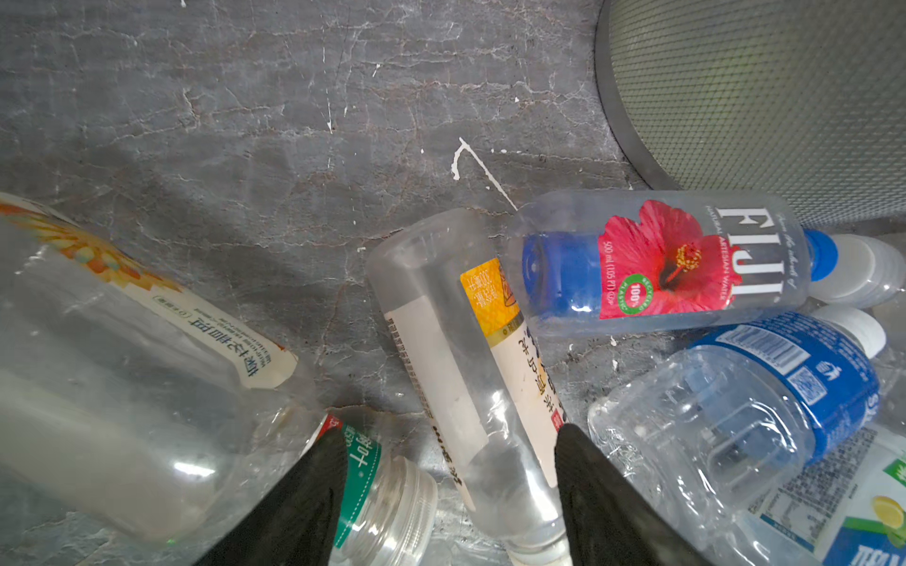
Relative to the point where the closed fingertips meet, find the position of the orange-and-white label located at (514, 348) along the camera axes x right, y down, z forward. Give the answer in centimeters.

2.5, -2.1, 3.3

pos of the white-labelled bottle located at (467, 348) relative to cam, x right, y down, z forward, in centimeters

0.6, 2.8, 12.4

